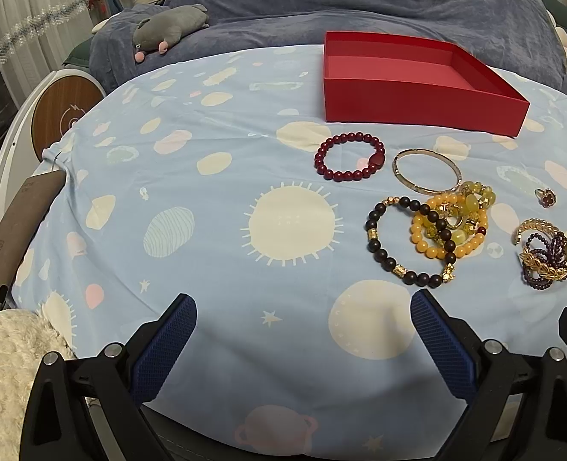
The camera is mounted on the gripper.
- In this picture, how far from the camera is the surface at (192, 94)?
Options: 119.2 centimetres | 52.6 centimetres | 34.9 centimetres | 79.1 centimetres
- 34.9 centimetres
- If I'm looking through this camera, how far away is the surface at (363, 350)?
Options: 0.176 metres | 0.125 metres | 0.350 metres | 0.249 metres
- 0.125 metres
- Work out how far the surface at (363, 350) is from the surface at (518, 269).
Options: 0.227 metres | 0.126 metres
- 0.126 metres
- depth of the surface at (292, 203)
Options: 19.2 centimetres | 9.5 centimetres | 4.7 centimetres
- 19.2 centimetres
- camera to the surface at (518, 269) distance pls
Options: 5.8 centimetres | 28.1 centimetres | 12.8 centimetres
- 12.8 centimetres
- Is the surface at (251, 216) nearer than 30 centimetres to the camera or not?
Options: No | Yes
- Yes
